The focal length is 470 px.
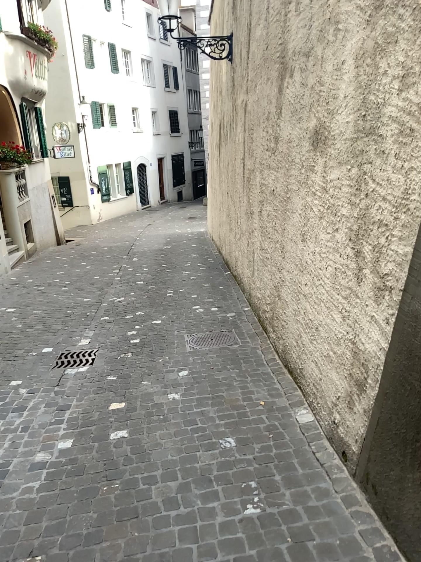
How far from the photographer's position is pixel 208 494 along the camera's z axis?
7.35 feet

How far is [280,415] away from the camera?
297 cm

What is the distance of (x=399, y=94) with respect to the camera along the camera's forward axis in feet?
5.58

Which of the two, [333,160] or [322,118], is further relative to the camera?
[322,118]

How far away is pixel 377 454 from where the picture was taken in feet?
6.28

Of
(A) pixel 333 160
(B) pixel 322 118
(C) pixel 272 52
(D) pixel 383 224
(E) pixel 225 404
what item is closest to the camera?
(D) pixel 383 224

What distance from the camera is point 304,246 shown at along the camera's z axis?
2938mm

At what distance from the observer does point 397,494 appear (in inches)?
69.1

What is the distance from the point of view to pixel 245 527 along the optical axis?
2.01 meters

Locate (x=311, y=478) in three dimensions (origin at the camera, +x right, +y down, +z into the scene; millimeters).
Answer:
(496, 992, 2275)

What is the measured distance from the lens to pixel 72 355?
4465 mm

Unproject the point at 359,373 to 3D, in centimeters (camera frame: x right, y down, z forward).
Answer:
(67, 44, 208)

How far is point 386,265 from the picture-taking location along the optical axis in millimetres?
1799

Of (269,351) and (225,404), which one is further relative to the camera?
(269,351)

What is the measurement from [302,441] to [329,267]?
3.22ft

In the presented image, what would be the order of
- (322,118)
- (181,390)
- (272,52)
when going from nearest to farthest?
(322,118) → (181,390) → (272,52)

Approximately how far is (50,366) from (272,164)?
8.69 feet

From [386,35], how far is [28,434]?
9.64 feet

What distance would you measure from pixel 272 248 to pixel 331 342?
1.65 meters

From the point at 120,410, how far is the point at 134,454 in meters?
0.63

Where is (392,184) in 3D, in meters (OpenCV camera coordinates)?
(0.69, -0.34, 1.77)

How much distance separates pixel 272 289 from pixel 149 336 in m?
1.52

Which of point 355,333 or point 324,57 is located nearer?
point 355,333
